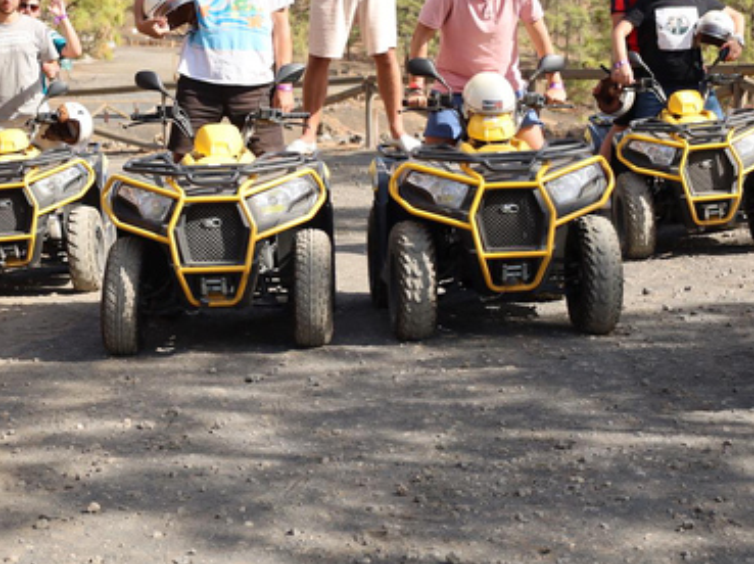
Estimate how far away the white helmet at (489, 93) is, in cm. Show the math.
Edge pixels: (461, 93), (515, 93)
True span ≈ 29.0 cm
Apparent span = 515 − 461 = 54 px
Focal length ≈ 1400 px
Depth = focal length × true span / apparent span = 1400 × 29.0 / 54 = 751.9 cm
